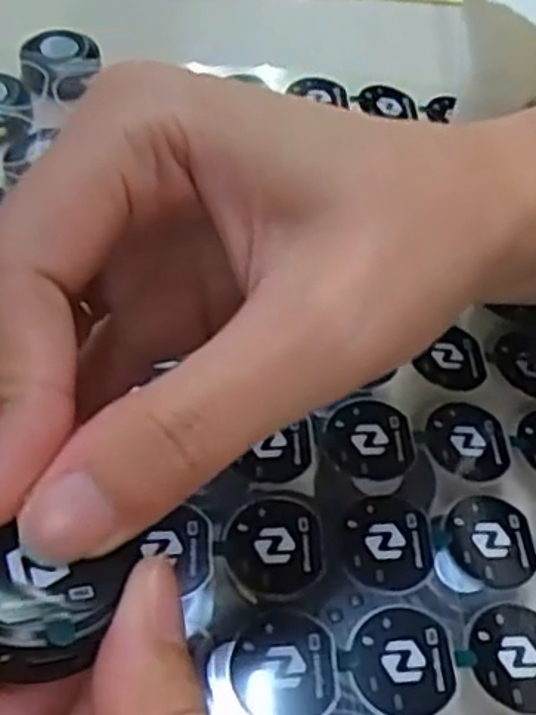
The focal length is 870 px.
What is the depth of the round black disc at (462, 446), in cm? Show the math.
Edges: (425, 442), (507, 442)
Physical size ~ 2.2 cm
Size in the image = 507 - 425 = 82 px
Distance = focal length * physical size / size in the image = 870 * 2.2 / 82 = 23.3 cm
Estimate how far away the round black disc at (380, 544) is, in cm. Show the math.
Edges: (388, 496), (388, 592)
Physical size ~ 2.4 cm
Size in the image = 592 - 496 = 96 px
Distance = focal length * physical size / size in the image = 870 * 2.4 / 96 = 21.8 cm
